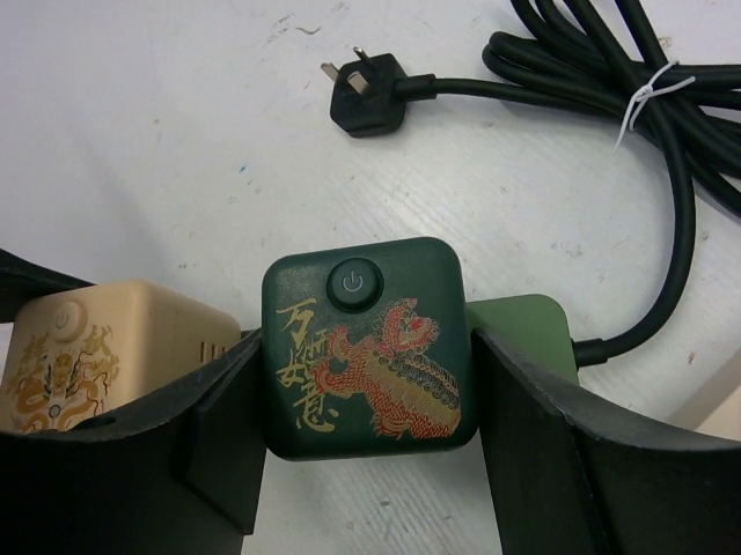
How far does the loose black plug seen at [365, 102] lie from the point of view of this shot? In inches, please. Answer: 8.7in, roughly.
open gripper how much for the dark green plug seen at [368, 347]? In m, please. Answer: 0.054m wide.
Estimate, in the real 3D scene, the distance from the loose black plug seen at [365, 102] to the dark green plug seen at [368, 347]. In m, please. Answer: Around 0.150m, point to point.
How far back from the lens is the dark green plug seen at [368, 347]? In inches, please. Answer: It's roughly 4.5in from the lens.
